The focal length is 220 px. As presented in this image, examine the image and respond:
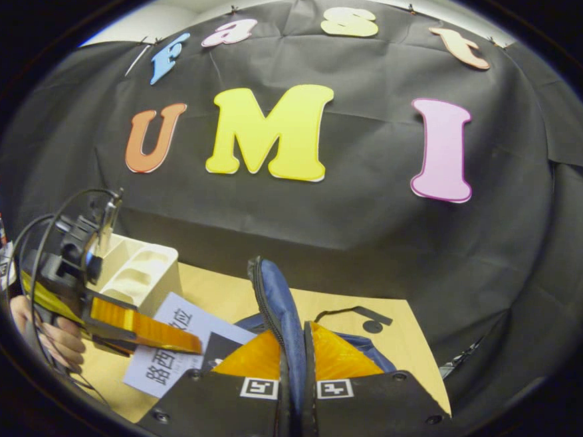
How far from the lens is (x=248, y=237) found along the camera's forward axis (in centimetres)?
60.9

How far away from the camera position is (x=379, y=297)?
59.4 cm

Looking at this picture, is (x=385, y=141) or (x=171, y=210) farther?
(x=171, y=210)

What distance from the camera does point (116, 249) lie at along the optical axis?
1.236 ft

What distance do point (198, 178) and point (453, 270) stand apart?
81.9cm

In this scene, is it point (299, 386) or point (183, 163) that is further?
point (183, 163)

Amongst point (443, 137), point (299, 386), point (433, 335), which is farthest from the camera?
point (433, 335)

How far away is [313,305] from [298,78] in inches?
28.70

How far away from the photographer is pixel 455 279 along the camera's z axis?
0.48 metres

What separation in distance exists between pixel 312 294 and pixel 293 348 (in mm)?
556

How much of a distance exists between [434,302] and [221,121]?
2.934 feet

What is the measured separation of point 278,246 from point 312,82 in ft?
1.76

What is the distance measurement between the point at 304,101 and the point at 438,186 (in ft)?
1.37

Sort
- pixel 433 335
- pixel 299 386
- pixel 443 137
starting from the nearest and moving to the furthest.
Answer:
pixel 299 386 < pixel 443 137 < pixel 433 335

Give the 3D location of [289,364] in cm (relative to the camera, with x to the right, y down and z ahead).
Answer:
(-0.1, 7.7, 8.0)

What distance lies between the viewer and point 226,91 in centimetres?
54.0

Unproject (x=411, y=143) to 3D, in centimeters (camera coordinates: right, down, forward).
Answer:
(29.0, -22.0, 45.0)

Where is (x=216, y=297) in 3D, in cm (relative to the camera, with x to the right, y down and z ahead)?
(-21.1, 24.2, 54.3)

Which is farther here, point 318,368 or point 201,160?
point 201,160

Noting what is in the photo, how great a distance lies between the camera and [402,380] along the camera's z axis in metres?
0.05

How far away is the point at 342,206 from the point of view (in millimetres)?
537

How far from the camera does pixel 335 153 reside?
1.708ft

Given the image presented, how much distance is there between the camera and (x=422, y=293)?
53.1cm
